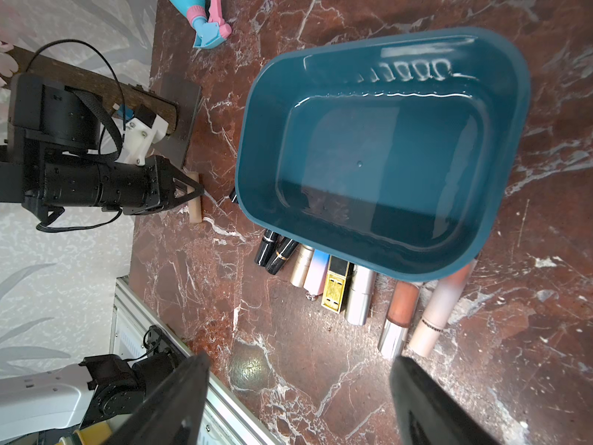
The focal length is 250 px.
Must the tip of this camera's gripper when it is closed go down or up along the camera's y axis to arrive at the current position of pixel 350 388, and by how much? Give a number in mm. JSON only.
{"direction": "down", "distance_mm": 123}

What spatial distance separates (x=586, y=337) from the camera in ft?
0.579

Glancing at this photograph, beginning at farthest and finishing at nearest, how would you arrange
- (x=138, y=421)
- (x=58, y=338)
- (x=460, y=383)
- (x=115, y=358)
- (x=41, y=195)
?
(x=58, y=338) > (x=115, y=358) > (x=41, y=195) > (x=460, y=383) > (x=138, y=421)

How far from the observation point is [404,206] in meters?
0.244

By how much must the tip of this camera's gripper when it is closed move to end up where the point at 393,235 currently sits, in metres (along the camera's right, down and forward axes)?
(0.096, -0.039, 0.154)

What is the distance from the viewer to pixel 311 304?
1.023ft

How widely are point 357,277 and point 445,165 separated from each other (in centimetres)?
12.7

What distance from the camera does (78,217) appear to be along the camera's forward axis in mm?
580

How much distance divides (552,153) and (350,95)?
0.179m

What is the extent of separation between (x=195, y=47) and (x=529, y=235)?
0.519 meters

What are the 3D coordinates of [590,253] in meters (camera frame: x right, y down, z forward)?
(0.208, 0.020, 0.176)

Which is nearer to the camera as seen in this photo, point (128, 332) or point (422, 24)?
point (422, 24)

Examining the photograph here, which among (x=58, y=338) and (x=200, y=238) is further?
(x=58, y=338)

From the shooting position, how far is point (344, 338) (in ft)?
0.936

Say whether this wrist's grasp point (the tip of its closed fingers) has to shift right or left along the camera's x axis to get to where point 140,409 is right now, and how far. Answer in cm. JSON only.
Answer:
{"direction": "left", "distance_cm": 4.3}

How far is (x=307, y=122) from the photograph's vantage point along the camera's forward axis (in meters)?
0.308

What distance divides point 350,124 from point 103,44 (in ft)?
1.977

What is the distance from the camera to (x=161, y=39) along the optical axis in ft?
1.736

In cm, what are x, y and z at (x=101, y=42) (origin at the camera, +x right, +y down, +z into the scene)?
(-42.0, -36.2, 53.9)

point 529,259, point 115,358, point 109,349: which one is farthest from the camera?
point 109,349

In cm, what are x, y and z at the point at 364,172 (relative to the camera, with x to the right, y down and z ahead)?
(7.2, -5.0, 26.8)

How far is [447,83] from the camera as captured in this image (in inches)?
8.48

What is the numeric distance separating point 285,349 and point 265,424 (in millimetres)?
115

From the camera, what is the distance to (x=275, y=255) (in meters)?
0.319

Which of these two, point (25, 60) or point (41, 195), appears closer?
point (41, 195)

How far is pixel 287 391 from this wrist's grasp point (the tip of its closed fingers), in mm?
286

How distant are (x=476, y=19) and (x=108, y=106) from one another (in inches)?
19.16
